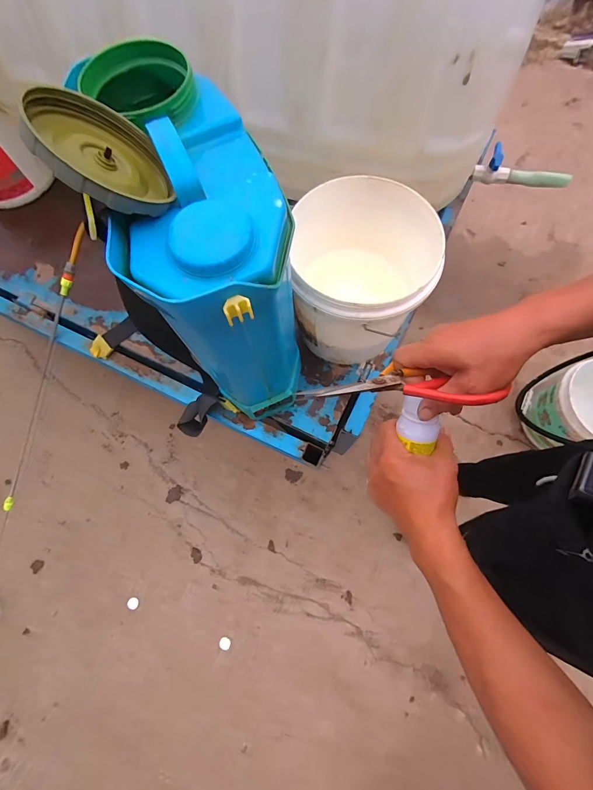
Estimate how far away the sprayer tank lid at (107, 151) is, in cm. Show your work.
Opposite edges: (21, 98), (175, 201)
Real span: about 17.9 cm
Span in pixels = sqrt((175 - 21)^2 + (201 - 98)^2) = 185 px
Focal length: about 350 px
Distance = focal length * real span / span in pixels = 350 * 17.9 / 185 = 33.9 cm
